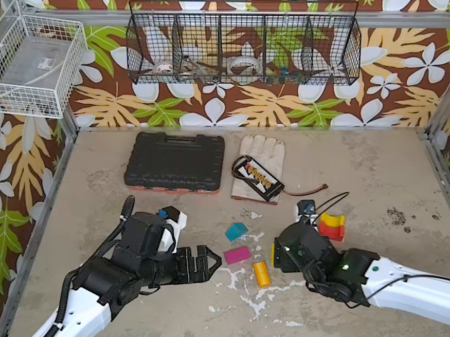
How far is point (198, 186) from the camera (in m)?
1.026
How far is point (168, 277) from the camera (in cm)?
67.4
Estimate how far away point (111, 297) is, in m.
0.530
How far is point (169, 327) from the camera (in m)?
0.847
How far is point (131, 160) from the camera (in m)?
1.088
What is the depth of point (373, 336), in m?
0.834
